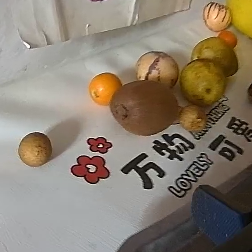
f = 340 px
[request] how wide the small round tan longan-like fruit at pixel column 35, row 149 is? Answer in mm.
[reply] 28 mm
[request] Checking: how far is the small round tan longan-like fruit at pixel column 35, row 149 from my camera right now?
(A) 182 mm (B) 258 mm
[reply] B
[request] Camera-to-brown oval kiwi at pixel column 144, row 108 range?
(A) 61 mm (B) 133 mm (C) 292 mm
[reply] C
